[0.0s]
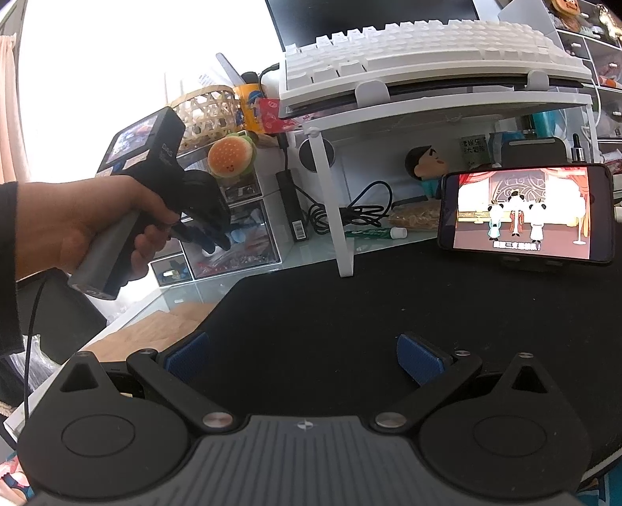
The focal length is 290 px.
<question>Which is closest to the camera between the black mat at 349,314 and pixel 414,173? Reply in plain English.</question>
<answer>the black mat at 349,314</answer>
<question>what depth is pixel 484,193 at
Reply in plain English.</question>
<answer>About 0.221 meters from the camera.</answer>
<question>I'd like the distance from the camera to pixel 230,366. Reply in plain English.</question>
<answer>It's roughly 0.186 meters from the lens.</answer>
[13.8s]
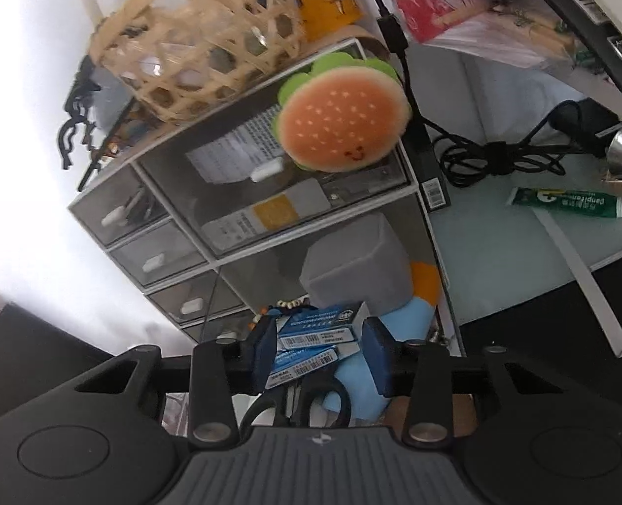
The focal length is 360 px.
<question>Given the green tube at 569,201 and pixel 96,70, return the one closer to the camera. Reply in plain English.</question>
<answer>pixel 96,70</answer>
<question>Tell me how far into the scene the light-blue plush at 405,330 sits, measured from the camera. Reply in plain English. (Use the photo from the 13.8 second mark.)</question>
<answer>Approximately 0.193 meters.</answer>
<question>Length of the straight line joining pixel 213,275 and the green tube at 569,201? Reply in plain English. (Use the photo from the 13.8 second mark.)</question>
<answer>Estimated: 0.284 meters.</answer>
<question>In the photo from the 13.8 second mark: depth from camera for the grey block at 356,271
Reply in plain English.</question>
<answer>Around 0.191 meters.</answer>
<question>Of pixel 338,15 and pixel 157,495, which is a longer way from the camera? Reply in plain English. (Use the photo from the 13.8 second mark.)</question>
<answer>Pixel 338,15 is deeper.</answer>
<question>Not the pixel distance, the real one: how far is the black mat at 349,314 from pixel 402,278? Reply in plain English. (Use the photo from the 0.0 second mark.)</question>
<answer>About 0.062 meters, straight-line.</answer>
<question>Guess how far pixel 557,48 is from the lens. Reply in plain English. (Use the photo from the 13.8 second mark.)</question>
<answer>Close to 0.111 meters.</answer>
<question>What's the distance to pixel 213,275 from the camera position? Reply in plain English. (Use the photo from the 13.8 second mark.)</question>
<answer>0.255 meters.</answer>
